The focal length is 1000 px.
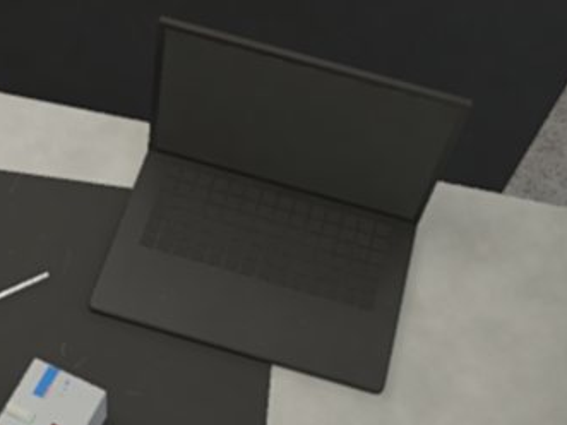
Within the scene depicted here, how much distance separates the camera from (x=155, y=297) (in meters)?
1.06

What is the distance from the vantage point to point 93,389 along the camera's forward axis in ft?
3.07

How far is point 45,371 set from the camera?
3.079ft

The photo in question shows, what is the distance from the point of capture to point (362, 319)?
1.08 metres

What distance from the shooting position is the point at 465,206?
118.9cm

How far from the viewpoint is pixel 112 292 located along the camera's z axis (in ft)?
3.45

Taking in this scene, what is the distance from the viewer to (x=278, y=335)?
1.05m
